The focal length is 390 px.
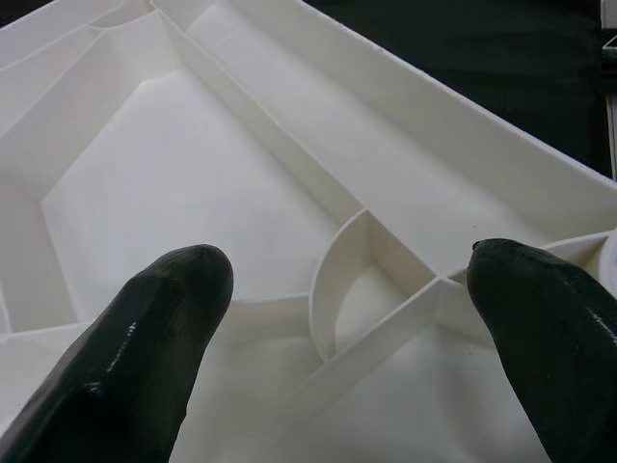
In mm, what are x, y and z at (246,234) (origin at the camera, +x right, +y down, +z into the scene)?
(-27, 1, 155)

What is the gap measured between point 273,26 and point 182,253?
17.5 cm

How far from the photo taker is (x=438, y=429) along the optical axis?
0.10 meters

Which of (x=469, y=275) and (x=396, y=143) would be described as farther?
(x=396, y=143)

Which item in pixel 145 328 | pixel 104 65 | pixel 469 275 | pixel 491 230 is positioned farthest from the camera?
pixel 104 65

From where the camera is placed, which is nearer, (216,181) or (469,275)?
(469,275)

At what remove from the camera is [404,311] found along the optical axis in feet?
0.34

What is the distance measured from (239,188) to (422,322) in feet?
0.32

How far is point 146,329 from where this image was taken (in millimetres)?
62

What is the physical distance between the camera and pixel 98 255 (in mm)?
164

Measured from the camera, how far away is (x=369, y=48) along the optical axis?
16.2 centimetres

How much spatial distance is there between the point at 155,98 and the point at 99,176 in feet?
0.18

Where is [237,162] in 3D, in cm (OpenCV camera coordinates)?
(-3.4, -3.2, 17.8)

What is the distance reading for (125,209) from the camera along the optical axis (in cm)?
17.5

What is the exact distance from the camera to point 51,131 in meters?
0.19

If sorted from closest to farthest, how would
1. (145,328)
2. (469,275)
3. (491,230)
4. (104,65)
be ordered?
(145,328) < (469,275) < (491,230) < (104,65)

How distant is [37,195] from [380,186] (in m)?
0.17

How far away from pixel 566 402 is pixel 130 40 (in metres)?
0.24

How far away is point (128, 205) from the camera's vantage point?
0.18 meters

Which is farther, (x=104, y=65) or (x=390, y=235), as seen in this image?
(x=104, y=65)

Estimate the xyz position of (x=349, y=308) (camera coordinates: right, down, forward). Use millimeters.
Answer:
(12, 25, 131)

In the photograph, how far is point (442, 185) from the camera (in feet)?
0.50

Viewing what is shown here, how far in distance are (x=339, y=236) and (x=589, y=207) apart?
7.3cm
